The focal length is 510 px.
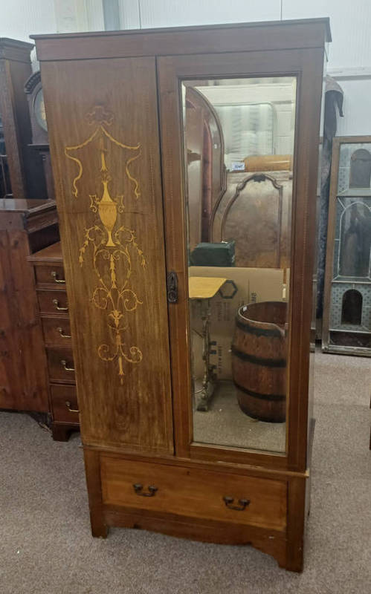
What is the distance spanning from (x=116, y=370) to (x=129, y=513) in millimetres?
595

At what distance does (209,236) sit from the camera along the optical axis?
5.26ft

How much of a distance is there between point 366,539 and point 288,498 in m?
0.45

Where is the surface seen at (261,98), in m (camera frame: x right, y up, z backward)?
(0.22, 0.57, -1.46)

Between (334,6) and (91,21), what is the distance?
4.87ft

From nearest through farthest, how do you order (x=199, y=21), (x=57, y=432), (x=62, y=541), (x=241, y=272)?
(x=241, y=272), (x=62, y=541), (x=57, y=432), (x=199, y=21)

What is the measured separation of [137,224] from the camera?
1556 millimetres

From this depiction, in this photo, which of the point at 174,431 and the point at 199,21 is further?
the point at 199,21

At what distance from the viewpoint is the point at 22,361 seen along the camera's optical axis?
2.65 metres

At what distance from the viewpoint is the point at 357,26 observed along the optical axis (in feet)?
9.95

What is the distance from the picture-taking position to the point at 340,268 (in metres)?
3.37

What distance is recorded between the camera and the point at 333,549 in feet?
6.12

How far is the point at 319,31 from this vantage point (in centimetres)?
128

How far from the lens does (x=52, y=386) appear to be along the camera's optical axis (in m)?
2.55

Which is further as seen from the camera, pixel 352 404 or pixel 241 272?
pixel 352 404

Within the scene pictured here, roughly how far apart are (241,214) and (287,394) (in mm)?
592

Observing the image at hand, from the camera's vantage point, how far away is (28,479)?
7.66 ft

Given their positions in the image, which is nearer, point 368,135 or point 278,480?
point 278,480

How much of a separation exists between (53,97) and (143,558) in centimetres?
161

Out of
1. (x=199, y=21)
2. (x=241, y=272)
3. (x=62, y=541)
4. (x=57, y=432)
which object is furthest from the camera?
(x=199, y=21)

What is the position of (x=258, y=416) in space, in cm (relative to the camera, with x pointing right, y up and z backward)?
(24, -40, -170)

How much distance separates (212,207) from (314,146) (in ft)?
1.22

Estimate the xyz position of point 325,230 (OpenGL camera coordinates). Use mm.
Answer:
(921, 439, -3354)
